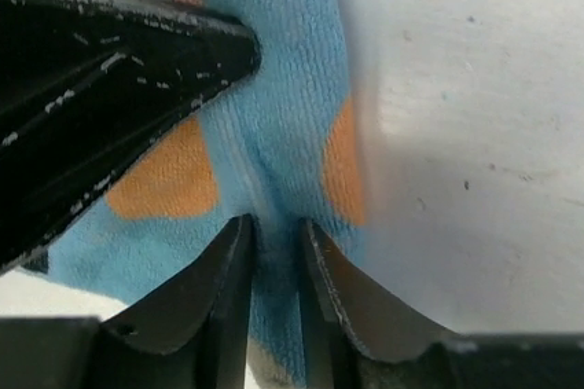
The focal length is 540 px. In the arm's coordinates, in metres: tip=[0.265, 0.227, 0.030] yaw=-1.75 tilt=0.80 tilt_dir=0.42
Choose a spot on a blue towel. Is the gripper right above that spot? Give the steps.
Blue towel: at (265, 153)
Where the gripper would land: (276, 228)
Gap right in the picture ~ -0.004 m
Gap up in the picture ~ 0.021 m
Picture right, in the arm's axes = (cos(yaw), sin(yaw)) = (cos(-1.75), sin(-1.75)) = (-0.178, -0.984)
Picture up, in the arm's axes = (-sin(yaw), cos(yaw)) = (0.984, -0.178)
Move = gap right * picture right + gap up * picture up = -0.004 * (-0.178, -0.984) + 0.021 * (0.984, -0.178) = (0.021, 0.000) m
Target = tip + move = (0.265, 0.227) + (0.021, 0.000) = (0.286, 0.227) m
Distance to move = sqrt(0.021**2 + 0.000**2) = 0.021 m
Lined up (within 0.02 m)? 0.021 >= 0.02, so no
